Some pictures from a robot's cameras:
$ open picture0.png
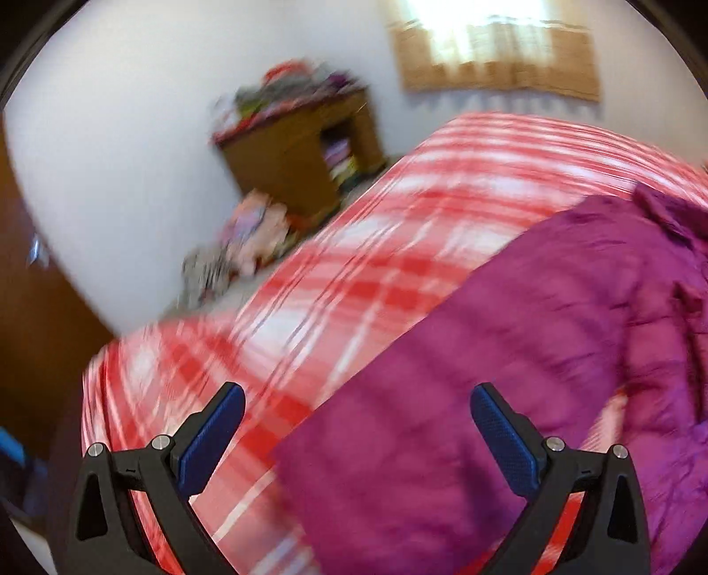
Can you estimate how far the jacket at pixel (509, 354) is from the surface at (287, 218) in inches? 62 inches
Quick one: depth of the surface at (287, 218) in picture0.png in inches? 61 inches
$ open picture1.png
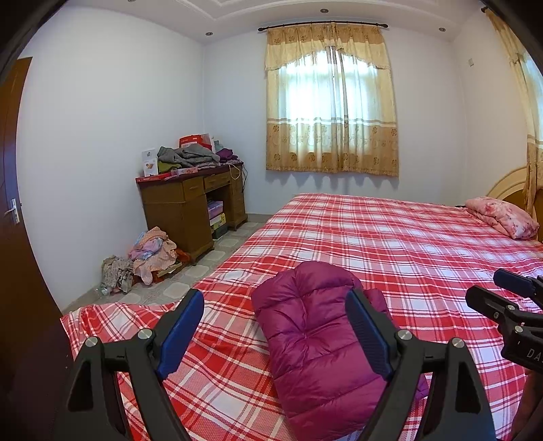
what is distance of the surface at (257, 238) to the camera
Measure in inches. 31 inches
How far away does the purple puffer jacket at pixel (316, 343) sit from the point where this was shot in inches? 10 inches
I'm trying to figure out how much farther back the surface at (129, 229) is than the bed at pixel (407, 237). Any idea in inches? 33 inches
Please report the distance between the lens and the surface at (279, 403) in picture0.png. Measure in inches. 8 inches
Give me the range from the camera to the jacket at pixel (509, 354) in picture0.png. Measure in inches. 6 inches
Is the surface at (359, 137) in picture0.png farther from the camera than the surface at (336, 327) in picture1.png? yes
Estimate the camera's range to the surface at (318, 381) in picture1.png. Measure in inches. 8 inches
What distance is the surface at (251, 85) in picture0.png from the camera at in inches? 56 inches
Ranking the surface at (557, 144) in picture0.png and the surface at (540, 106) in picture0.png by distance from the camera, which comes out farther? the surface at (540, 106) in picture0.png
